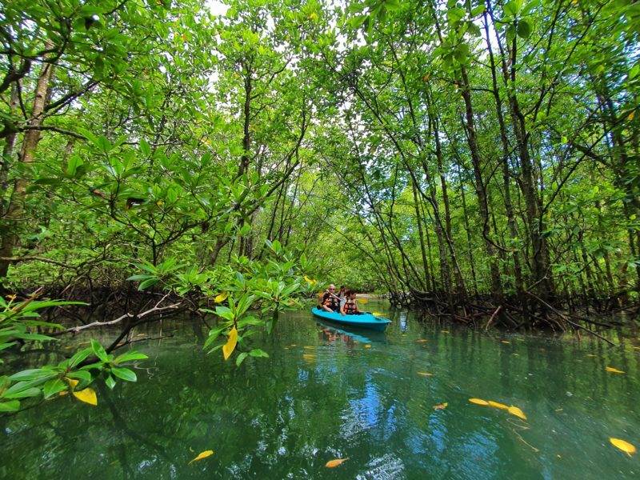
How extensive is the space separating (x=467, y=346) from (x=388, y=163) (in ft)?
16.6

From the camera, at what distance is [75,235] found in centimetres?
379

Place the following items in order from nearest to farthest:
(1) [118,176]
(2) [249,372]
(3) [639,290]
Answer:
(1) [118,176] < (2) [249,372] < (3) [639,290]

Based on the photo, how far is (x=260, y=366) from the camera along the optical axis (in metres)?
4.25

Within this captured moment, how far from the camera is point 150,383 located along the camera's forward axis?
348 centimetres

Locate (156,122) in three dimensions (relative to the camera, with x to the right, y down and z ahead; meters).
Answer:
(-1.86, -1.34, 3.06)

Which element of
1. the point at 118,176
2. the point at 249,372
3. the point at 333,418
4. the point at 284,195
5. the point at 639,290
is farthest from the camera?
the point at 284,195

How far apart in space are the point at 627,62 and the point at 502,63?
294 centimetres

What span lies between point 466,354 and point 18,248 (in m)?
7.18

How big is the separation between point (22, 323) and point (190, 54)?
4.44m

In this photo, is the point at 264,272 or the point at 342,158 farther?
the point at 342,158

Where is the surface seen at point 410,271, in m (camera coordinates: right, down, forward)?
(5.60, 1.97, 16.72)

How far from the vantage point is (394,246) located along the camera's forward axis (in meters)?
12.1

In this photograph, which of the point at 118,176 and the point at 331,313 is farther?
the point at 331,313

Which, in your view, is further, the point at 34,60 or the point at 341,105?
the point at 341,105

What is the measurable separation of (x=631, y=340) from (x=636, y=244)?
3787 millimetres

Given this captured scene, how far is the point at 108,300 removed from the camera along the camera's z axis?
8.06 metres

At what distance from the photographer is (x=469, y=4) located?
141 centimetres

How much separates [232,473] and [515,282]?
25.1 feet

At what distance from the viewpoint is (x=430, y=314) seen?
32.6 ft

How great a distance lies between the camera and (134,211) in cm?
154

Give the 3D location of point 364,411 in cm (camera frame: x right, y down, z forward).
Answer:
(47, 180, 282)

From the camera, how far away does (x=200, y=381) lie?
3594mm
